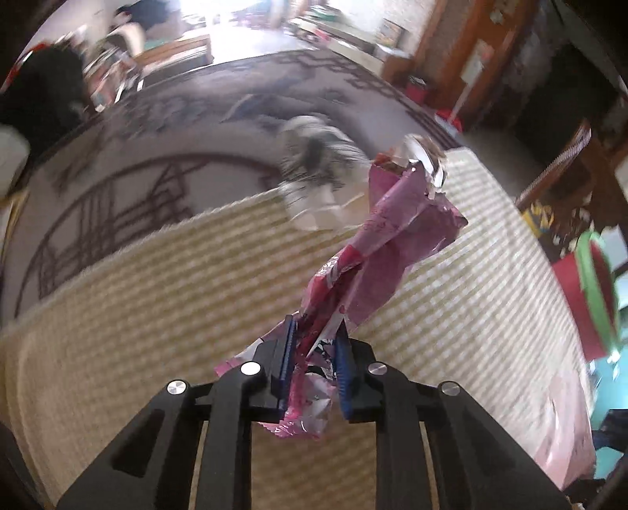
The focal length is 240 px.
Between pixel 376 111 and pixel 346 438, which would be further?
pixel 376 111

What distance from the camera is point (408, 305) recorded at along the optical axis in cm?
16.7

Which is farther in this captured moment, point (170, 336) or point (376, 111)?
point (376, 111)

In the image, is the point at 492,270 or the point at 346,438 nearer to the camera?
the point at 346,438

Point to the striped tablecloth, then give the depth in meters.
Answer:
(156,297), 0.143 meters

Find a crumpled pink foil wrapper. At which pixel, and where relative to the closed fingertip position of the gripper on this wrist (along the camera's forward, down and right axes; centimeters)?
[392, 243], offset (-3.0, -4.4, 3.4)

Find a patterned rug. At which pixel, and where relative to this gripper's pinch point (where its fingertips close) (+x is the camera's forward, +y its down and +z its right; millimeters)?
(156, 130), offset (84, -198, -191)

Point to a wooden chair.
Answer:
(565, 168)

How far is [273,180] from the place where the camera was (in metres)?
0.196

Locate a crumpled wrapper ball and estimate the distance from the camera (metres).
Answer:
[425, 153], 0.141 metres

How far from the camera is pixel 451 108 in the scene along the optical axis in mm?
1580

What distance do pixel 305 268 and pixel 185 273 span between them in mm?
86

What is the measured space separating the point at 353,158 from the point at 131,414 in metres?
0.232

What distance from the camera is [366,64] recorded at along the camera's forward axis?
1761 mm

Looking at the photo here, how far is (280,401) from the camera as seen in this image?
6.7 cm

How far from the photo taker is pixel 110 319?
0.426ft

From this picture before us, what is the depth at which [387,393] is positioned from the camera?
65 millimetres

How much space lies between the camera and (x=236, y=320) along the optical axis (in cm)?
14.7

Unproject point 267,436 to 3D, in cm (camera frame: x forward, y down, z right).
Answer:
(12.0, 10.6, -2.9)

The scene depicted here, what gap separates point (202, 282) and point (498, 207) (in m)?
0.329

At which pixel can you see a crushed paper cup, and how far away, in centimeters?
(314, 168), 16.8 centimeters

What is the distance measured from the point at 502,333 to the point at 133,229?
341mm

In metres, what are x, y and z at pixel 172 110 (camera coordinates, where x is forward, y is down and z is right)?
(0.232, -0.204, -0.188)
